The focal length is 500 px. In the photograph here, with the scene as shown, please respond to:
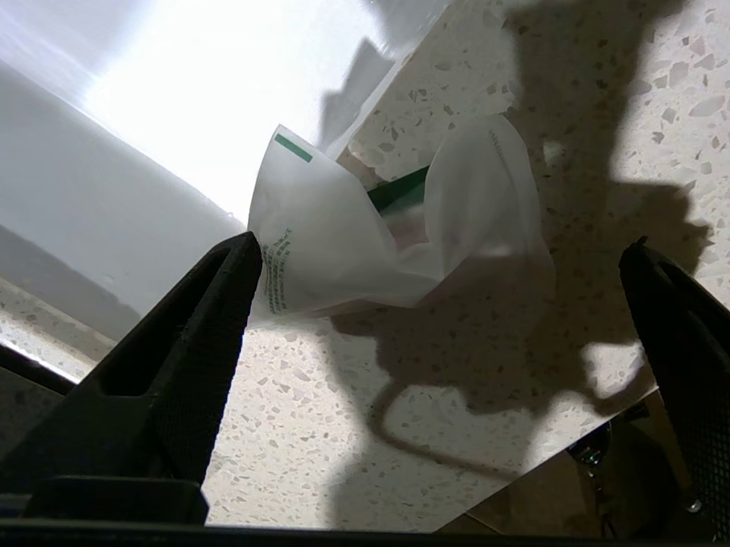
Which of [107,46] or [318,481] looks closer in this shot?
[318,481]

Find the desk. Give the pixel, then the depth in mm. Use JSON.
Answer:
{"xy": [713, 99], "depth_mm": 114}

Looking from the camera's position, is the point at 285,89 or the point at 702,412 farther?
the point at 285,89

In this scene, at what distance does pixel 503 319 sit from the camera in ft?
0.51

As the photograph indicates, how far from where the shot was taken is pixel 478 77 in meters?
0.12

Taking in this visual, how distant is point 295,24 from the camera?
24.4 centimetres

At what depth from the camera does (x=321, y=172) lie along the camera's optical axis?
11.7cm

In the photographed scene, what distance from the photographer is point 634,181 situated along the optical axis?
127 millimetres

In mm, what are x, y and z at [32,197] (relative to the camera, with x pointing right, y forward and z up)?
(-150, 235, 35)

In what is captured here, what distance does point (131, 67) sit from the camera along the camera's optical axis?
0.890 ft

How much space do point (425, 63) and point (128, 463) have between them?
0.347 ft

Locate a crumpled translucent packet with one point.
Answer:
(385, 220)

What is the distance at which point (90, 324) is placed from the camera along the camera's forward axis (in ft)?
0.69

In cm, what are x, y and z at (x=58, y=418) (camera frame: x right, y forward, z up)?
(-4.2, 7.1, -2.0)

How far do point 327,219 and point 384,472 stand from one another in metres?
0.13

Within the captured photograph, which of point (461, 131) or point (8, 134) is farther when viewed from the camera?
point (8, 134)

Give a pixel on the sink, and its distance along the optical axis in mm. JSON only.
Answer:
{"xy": [65, 151], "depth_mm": 264}

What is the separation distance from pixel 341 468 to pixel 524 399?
0.277 feet

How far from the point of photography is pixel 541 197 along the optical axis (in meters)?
0.13

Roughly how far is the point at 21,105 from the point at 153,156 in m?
0.06
